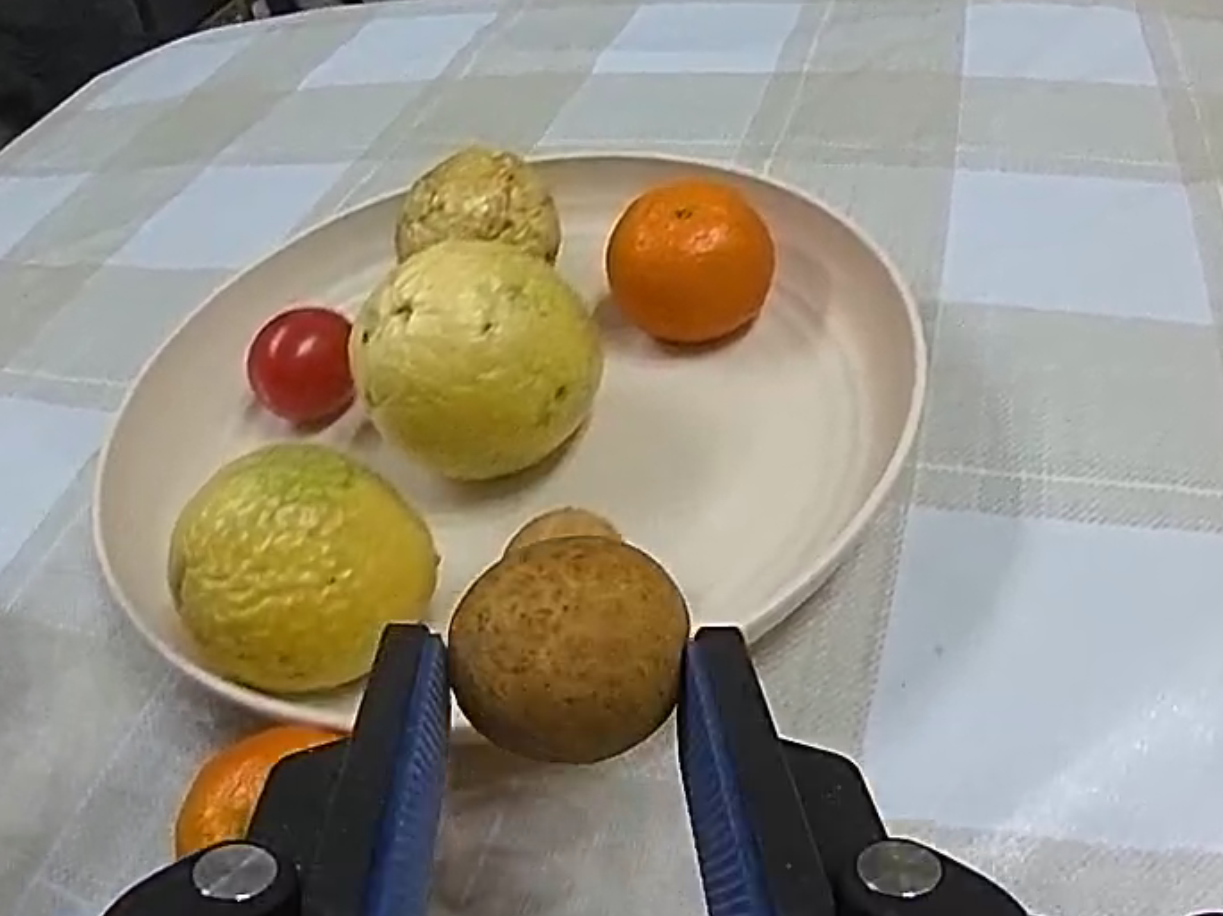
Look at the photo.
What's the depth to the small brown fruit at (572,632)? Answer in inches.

It's about 5.0 in away.

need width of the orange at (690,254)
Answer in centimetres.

Just about 4.6 cm.

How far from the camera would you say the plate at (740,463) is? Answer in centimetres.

It's 26.2 cm away.

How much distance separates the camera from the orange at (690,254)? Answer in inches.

It's 11.2 in away.

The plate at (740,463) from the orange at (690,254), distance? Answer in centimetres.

About 5.8 cm.

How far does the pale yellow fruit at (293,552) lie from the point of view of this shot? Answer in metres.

Roughly 0.206 m.

